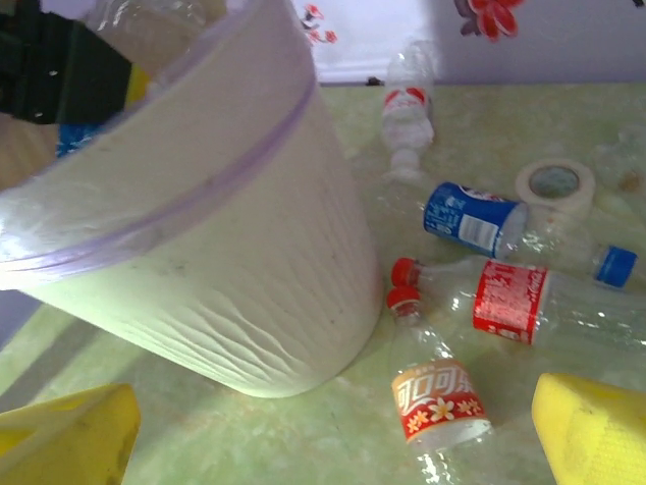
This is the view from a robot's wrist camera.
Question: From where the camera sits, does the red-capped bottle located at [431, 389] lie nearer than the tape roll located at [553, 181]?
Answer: Yes

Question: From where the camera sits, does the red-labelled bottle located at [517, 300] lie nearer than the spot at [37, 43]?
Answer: No

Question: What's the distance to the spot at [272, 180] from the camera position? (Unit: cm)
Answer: Estimated at 21.3 cm.

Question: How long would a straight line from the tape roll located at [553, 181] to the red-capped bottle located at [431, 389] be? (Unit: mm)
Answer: It comes to 237 mm.

